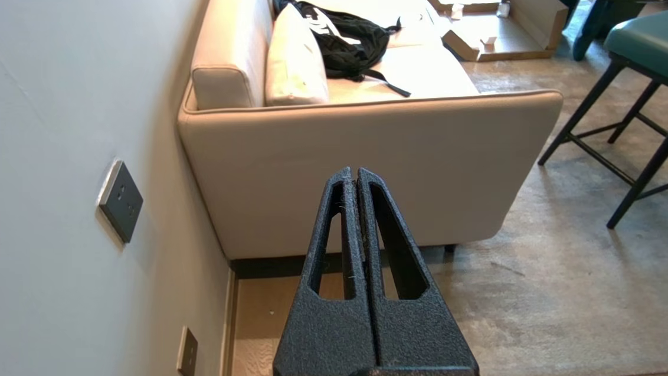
1. Seen from the camera, which is farther off, the wall sockets at pixel (120, 200) or the surface at (69, 70)?
the wall sockets at pixel (120, 200)
2. Can you estimate how far the wall sockets at pixel (120, 200) is from the surface at (658, 321)? Round it.
1.51 m
3. Depth reading at the surface at (658, 321)? Round it.
1.19 m
4. What's the camera's distance to the surface at (288, 198)? Round it.
0.98 m
5. Find the distance between the surface at (38, 320) and the surface at (453, 212). Round it.
0.97 m
6. Distance of the surface at (569, 262) from the lens? Round it.
1.33 m
7. Tell me how far into the scene the surface at (38, 320) sits, measured from the camera. Round it.
0.34 m
